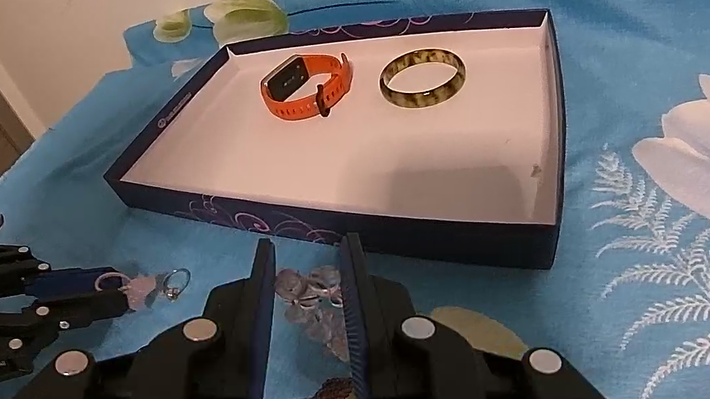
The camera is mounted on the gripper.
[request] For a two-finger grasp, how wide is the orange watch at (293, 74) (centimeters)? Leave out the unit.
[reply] 6.9
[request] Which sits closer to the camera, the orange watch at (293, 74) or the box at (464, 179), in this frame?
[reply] box
